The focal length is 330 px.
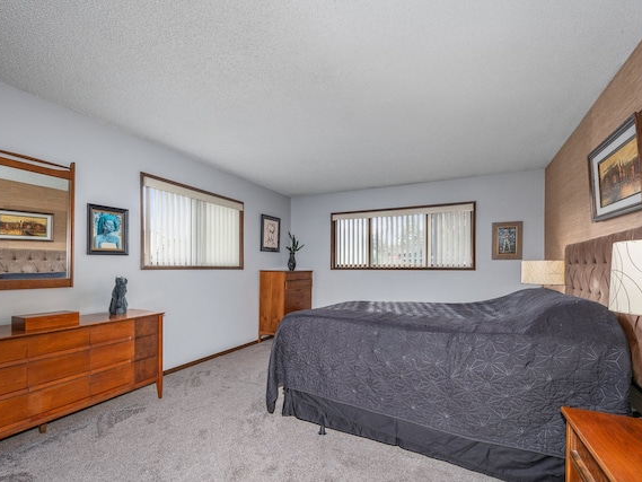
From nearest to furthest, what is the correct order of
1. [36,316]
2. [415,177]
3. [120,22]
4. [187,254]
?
[120,22], [36,316], [187,254], [415,177]

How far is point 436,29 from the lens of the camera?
1.85m

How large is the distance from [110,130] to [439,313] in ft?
11.5

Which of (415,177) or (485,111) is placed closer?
(485,111)

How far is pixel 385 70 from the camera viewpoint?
224 cm

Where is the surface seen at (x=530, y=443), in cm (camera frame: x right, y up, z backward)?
(110, -106, -178)

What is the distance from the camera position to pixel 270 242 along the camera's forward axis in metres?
5.72

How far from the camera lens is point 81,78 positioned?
2.30 meters

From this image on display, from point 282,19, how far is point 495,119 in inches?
86.4

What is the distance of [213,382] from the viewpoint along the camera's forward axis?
3.39m

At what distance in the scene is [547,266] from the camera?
321 cm

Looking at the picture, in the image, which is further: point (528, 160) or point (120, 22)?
point (528, 160)

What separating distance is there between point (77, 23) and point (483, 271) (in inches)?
200

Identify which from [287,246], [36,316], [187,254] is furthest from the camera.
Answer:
[287,246]

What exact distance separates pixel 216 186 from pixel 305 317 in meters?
2.71

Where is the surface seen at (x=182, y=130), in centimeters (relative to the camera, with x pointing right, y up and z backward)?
(-138, 109, -323)

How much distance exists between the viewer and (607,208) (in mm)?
2424

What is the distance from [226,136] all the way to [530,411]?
10.7ft

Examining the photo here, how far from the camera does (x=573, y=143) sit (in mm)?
3331

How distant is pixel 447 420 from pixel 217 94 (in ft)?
8.93

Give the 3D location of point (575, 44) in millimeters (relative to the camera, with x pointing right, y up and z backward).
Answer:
(1487, 1148, -1994)

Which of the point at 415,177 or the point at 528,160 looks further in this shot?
the point at 415,177

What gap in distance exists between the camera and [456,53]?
207 cm
